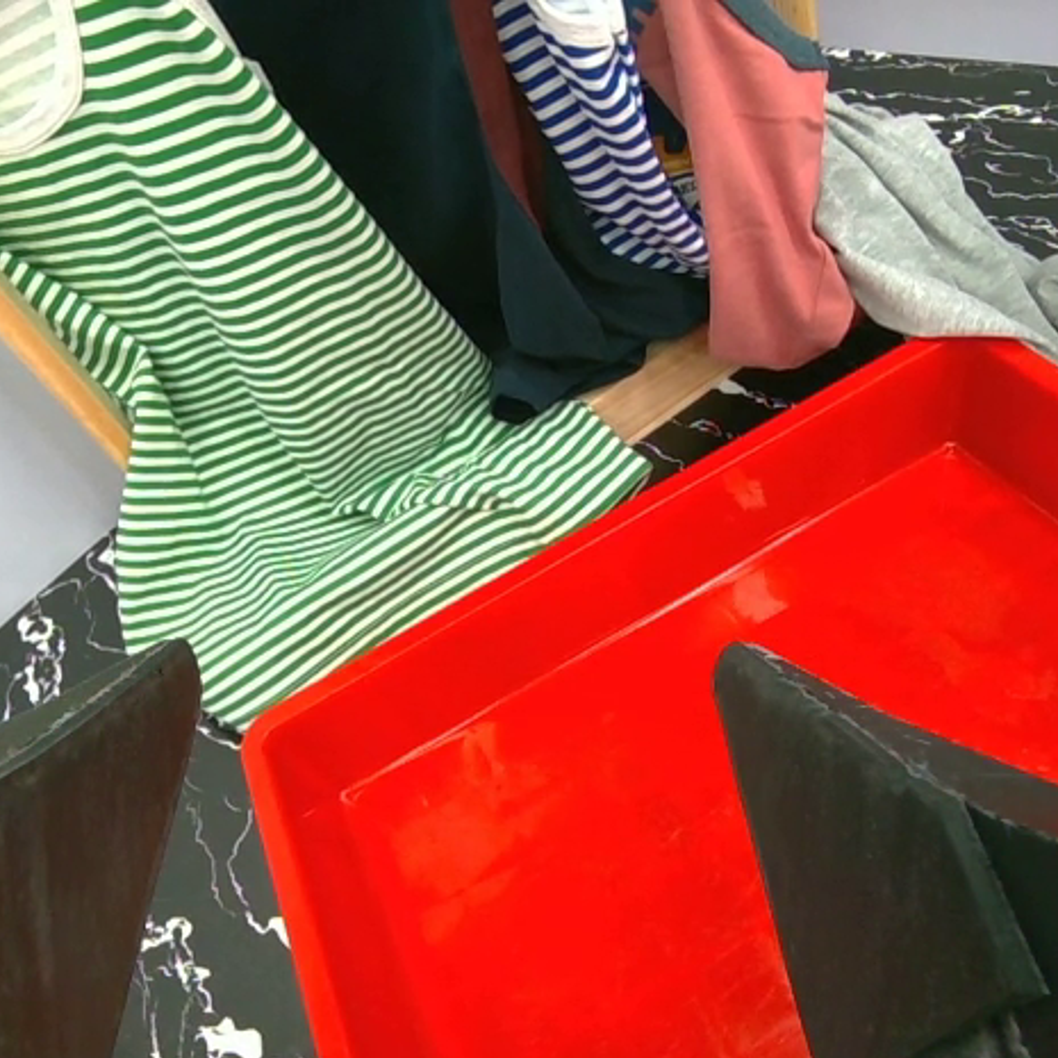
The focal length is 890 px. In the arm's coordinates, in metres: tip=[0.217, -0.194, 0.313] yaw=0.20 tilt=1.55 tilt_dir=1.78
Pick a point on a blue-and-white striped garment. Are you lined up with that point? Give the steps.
Blue-and-white striped garment: at (567, 46)
Going straight down, the gripper lands at: (709, 1030)
Gap right in the picture ≈ 0.029 m (as if seen from straight overhead; perspective puts the point's pixel left of the landing spot)
Gap up in the picture ≈ 0.288 m
Picture right, in the arm's axes = (cos(yaw), sin(yaw)) = (cos(0.20), sin(0.20)) = (0.980, 0.199)
Picture up, in the arm's axes = (-sin(yaw), cos(yaw)) = (-0.199, 0.980)
Move = gap right × picture right + gap up × picture up = 0.029 × (0.980, 0.199) + 0.288 × (-0.199, 0.980) = (-0.029, 0.288) m
New position = tip + move = (0.217, -0.194) + (-0.029, 0.288) = (0.188, 0.094) m
Distance to move = √((-0.029)² + 0.288²) = 0.289 m
Lined up (within 0.02 m)? 0.289 ≥ 0.02, so no
